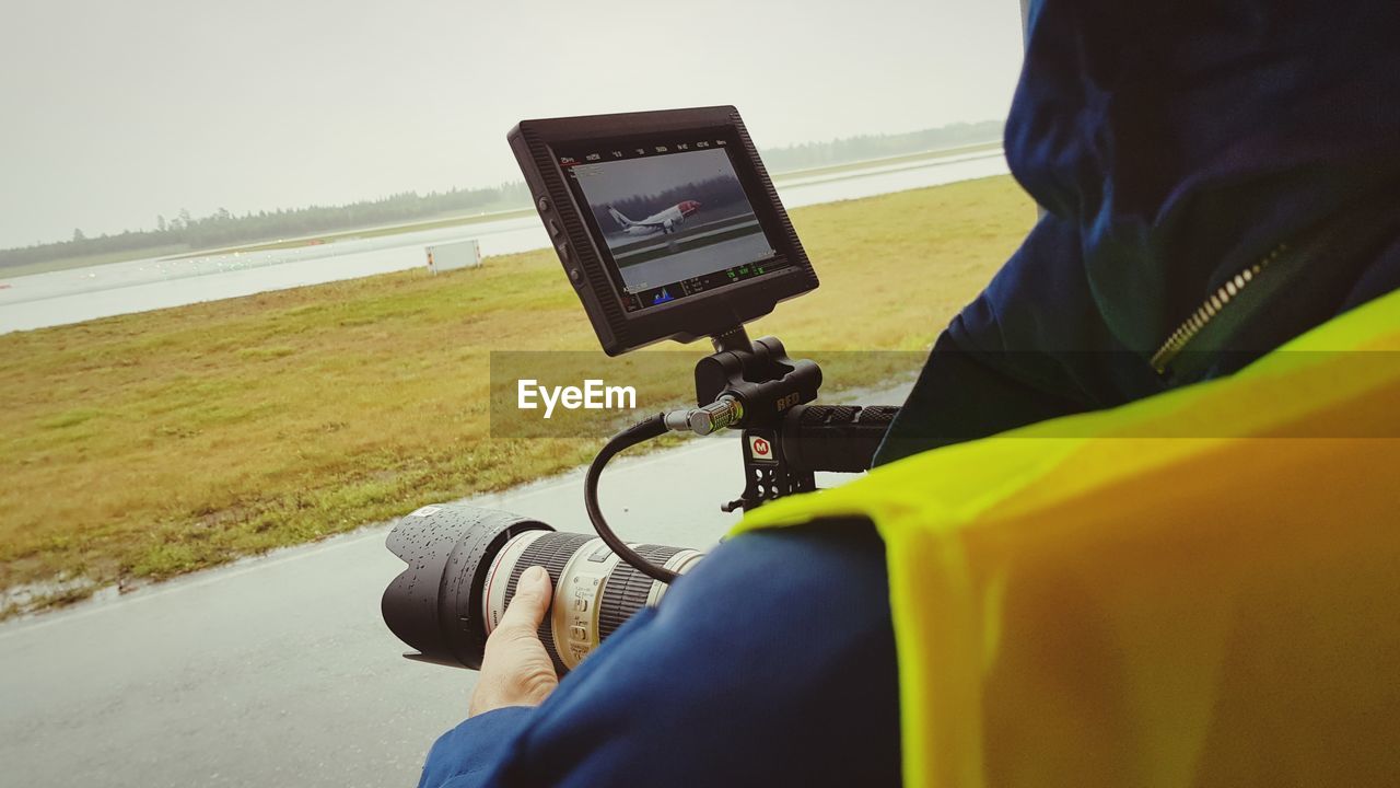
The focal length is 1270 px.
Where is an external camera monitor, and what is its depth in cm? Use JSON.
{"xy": [663, 222], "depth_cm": 80.2}
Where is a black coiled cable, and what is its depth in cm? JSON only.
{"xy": [593, 494], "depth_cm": 74.2}
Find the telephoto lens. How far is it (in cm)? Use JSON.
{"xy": [490, 574], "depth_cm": 80.7}
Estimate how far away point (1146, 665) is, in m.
0.354
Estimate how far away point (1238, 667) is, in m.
0.359
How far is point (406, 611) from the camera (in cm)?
82.6
